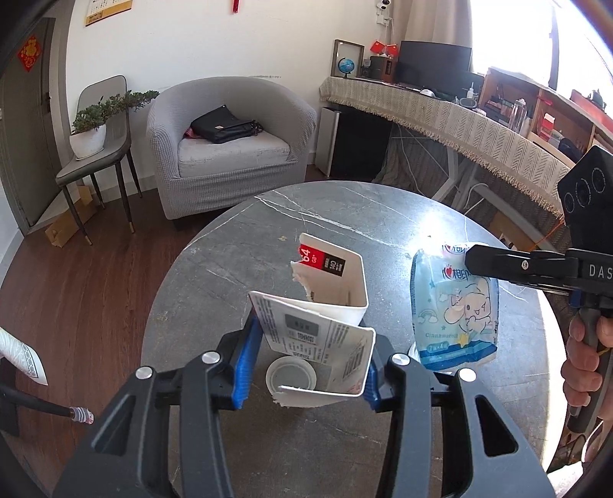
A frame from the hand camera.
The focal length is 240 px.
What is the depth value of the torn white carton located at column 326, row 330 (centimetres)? Estimated at 8.6 cm.
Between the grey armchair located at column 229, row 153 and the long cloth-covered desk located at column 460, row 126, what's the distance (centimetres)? roughly 91.6 cm
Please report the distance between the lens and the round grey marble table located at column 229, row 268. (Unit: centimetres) 20.2 cm, roughly.
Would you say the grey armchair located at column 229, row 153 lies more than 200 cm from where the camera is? no
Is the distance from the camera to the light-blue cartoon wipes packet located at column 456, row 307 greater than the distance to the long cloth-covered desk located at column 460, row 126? no
